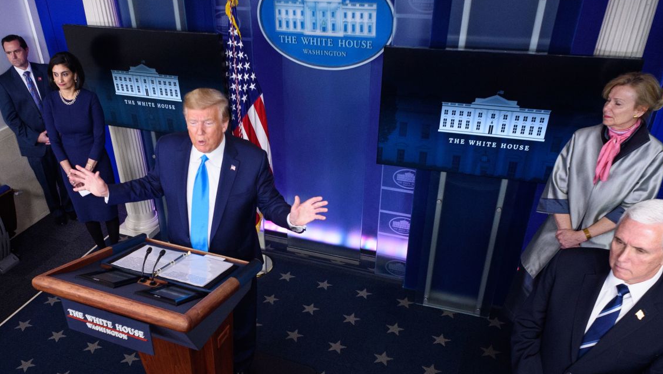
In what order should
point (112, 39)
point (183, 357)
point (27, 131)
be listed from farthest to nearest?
point (27, 131) → point (112, 39) → point (183, 357)

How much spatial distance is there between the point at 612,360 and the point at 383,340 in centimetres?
200

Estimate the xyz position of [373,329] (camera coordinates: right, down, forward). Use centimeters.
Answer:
(34, 115, 379)

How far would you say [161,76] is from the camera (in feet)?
12.6

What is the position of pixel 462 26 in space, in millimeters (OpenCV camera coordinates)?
(839, -1023, 3028)

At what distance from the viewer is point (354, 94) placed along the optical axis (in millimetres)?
3860

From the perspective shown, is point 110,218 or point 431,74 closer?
point 431,74

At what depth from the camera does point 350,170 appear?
4184mm

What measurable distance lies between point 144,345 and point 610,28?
302 cm

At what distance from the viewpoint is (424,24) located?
338cm

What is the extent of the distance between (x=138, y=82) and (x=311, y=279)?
2258mm

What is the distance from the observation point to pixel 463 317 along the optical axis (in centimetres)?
396

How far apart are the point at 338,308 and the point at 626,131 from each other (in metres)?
2.51

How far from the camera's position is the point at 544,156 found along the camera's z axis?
3071 mm

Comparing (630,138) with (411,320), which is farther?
(411,320)

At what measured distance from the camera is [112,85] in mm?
4055

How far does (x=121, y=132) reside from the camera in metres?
4.47

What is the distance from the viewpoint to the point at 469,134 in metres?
3.14

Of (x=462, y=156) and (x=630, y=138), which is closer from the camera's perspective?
(x=630, y=138)

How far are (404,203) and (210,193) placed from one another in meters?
1.98

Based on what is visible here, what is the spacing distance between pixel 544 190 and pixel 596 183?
30 cm

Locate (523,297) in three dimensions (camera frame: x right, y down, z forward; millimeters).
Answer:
(1388, 797, 3375)

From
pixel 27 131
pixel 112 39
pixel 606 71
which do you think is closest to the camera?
pixel 606 71
